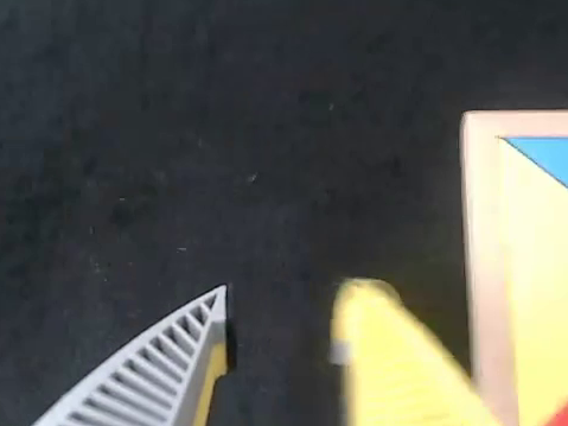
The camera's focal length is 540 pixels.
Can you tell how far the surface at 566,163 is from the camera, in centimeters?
Depth: 19.3 cm.

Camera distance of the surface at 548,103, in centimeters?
Estimated at 20.7 cm.

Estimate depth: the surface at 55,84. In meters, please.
It's about 0.228 m away.

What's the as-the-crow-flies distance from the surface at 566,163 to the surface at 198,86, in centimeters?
They're about 14.1 cm apart.

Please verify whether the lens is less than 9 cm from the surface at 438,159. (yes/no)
no

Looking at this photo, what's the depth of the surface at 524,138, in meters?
About 0.199 m.

